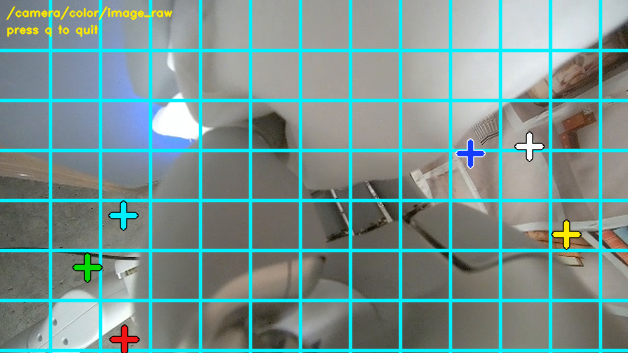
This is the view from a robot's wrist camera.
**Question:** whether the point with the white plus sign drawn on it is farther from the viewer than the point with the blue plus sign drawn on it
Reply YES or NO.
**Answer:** NO

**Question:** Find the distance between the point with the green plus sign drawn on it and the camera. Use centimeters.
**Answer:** 56.6 cm

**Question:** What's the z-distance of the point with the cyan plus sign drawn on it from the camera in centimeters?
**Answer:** 60.7 cm

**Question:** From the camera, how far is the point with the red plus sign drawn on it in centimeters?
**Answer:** 64.2 cm

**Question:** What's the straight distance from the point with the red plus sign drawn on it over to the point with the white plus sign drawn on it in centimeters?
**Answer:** 113.5 cm

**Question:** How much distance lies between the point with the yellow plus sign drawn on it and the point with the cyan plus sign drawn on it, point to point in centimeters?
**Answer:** 104.1 cm

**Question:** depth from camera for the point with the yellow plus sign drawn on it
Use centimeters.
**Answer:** 43.2 cm

